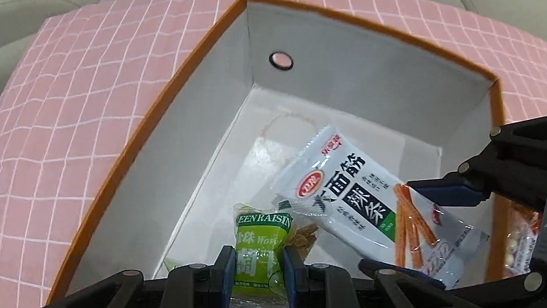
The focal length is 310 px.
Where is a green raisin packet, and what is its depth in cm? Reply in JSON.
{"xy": [260, 256], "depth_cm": 13.9}
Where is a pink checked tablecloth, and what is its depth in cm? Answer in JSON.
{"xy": [55, 104], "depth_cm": 31.3}
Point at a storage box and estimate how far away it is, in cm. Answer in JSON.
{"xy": [146, 136], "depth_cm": 16.2}
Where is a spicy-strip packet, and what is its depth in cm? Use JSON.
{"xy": [359, 202], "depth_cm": 16.7}
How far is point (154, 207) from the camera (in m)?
0.20
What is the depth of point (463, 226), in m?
0.15
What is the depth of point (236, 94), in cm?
27.2
